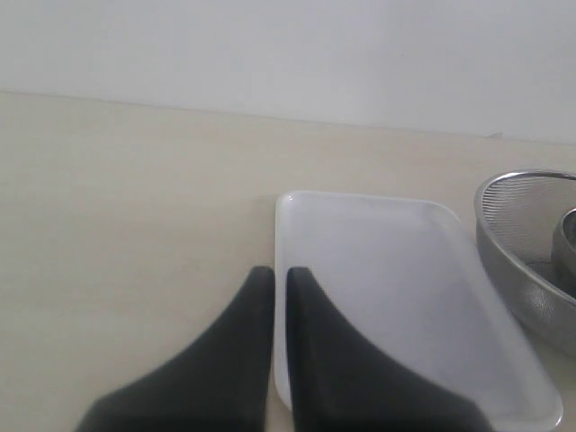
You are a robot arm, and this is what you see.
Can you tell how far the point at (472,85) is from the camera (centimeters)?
62.4 centimeters

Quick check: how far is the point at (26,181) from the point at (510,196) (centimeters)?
47.0 centimeters

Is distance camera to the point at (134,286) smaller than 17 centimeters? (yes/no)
no

